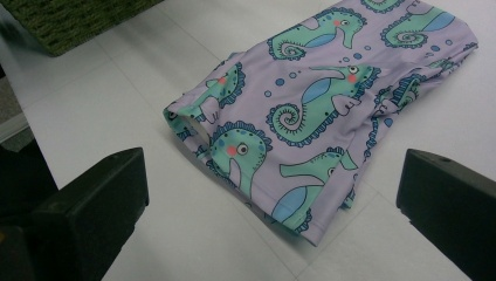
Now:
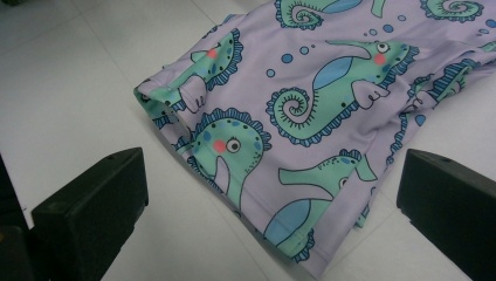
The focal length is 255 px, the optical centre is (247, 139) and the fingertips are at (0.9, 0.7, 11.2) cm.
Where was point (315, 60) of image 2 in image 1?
[302, 82]
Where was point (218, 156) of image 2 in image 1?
[230, 158]
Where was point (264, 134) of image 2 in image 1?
[266, 139]
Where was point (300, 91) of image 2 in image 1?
[292, 106]
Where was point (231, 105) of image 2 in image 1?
[238, 119]
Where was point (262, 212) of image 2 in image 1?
[269, 199]
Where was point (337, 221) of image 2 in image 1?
[328, 201]
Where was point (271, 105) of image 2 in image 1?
[270, 118]
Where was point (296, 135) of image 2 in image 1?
[291, 139]
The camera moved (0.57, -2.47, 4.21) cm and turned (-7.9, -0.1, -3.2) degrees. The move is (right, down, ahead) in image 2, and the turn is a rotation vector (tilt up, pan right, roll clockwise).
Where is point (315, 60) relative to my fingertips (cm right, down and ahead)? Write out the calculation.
In image 1: (302, 82)
Lens distortion: small
Corrected for the turn = (302, 82) rotated by (7.9, 0.1, 3.2) degrees = (309, 47)
Disparity in y = 47 - 60 = -13 px
Pixels from centre = 47 - 139 = -92 px
Depth = (focal length * move down - pixels from centre * move ahead) / disparity = (255 * (-2.47) - (-92) * 4.21) / (-13) = (-629.85 - (-387.32)) / (-13) = -242.53 / (-13) = 18.7 cm
Right of the camera = (x - centre x) * depth / focal length = (315 - 247) * 18.7 / 255 = 5.0 cm
Down from the camera = (y - centre y) * depth / focal length = (60 - 139) * 18.7 / 255 = -5.8 cm
From the fingertips = (right, down, depth) - fingertips = (5.0, -5.8, 18.7) - (0.9, 0.7, 11.2) = (4.1, -6.5, 7.5) cm
Between the fingers? no
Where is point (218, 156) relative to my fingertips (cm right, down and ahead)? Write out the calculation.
In image 1: (230, 158)
Lens distortion: small
Corrected for the turn = (230, 158) rotated by (7.9, 0.1, 3.2) degrees = (230, 122)
Disparity in y = 122 - 156 = -34 px
Pixels from centre = 122 - 139 = -17 px
Depth = (focal length * move down - pixels from centre * move ahead) / disparity = (255 * (-2.47) - (-17) * 4.21) / (-34) = (-629.85 - (-71.57)) / (-34) = -558.28 / (-34) = 16.4 cm
Right of the camera = (x - centre x) * depth / focal length = (218 - 247) * 16.4 / 255 = -1.9 cm
Down from the camera = (y - centre y) * depth / focal length = (156 - 139) * 16.4 / 255 = 1.1 cm
From the fingertips = (right, down, depth) - fingertips = (-1.9, 1.1, 16.4) - (0.9, 0.7, 11.2) = (-2.8, 0.4, 5.2) cm
Between the fingers? no
